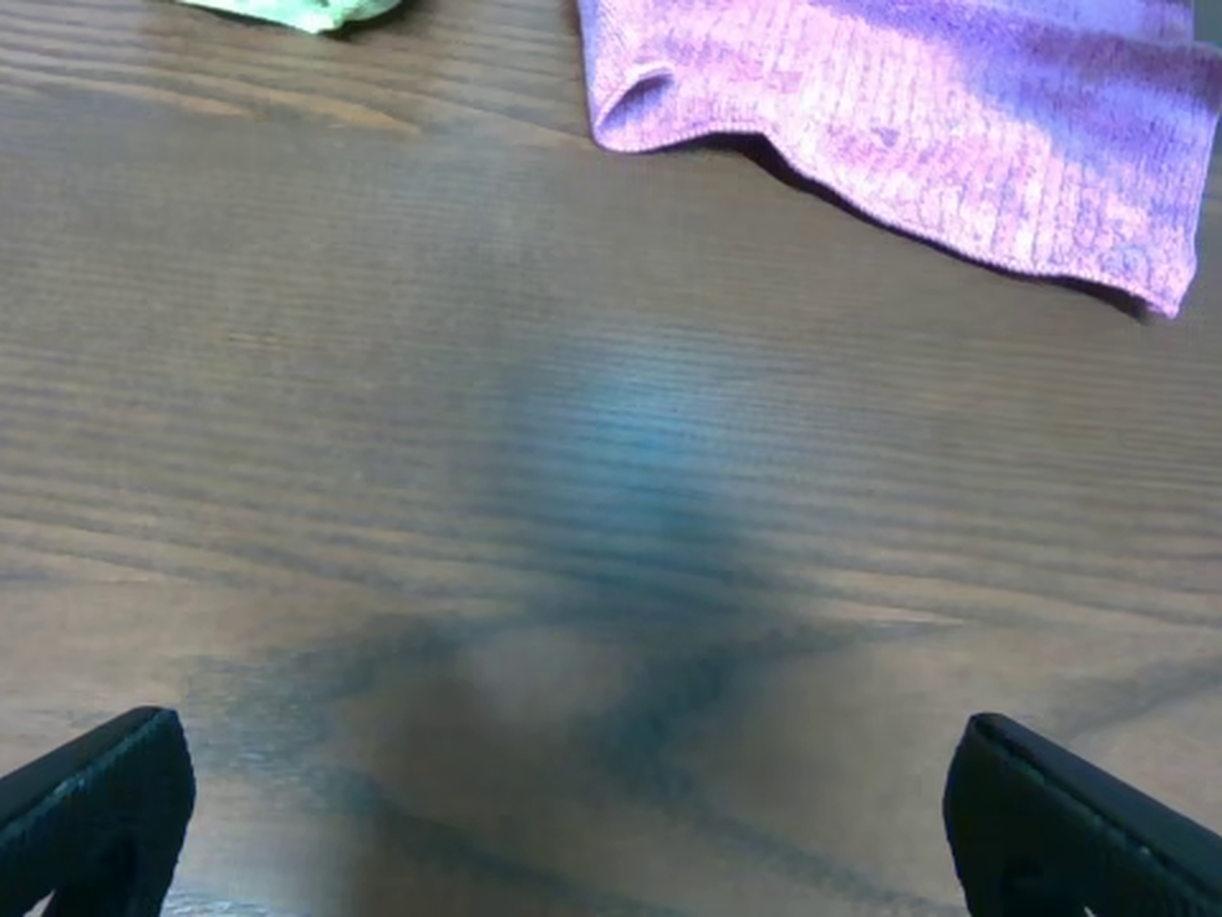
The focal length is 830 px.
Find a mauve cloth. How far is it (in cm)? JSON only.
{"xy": [1004, 118], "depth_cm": 32.7}
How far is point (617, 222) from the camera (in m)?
0.298
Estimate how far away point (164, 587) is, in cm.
22.0
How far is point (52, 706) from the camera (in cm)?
20.3
